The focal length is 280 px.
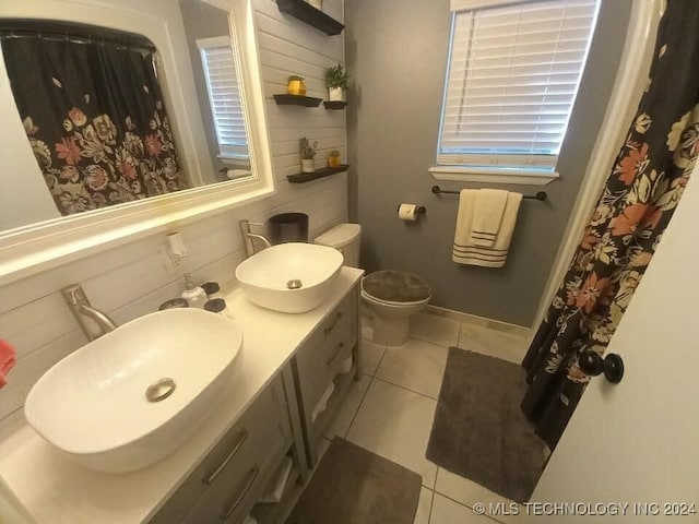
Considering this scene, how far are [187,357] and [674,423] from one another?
1067 millimetres

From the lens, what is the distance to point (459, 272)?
6.68 ft

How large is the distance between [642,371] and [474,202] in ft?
4.38

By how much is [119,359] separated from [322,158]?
1.44m

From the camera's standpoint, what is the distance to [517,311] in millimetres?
1972

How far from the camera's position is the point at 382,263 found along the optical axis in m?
2.27

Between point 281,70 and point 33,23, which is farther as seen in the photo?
point 281,70

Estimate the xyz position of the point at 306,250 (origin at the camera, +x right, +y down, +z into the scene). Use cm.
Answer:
(-21, -6, 137)

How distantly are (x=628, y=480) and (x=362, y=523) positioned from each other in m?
0.96

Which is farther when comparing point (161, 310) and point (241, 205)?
point (241, 205)

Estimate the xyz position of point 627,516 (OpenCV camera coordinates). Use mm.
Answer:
(532, 488, 534)

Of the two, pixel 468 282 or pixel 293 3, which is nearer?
pixel 293 3

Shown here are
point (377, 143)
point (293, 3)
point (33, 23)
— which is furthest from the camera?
point (377, 143)

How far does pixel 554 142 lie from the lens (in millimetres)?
1532

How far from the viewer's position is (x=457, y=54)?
5.08ft

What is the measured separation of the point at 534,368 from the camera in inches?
60.6

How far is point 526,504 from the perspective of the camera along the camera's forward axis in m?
1.03

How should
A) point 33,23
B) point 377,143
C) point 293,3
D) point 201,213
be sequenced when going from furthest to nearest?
point 377,143 > point 293,3 > point 201,213 > point 33,23

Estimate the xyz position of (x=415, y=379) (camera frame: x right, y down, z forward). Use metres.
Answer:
(0.41, 0.72, 1.72)

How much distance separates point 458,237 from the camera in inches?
72.8

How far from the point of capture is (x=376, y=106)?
5.97 feet

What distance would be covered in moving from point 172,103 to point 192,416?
1.04 metres

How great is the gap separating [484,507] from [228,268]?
1473 mm
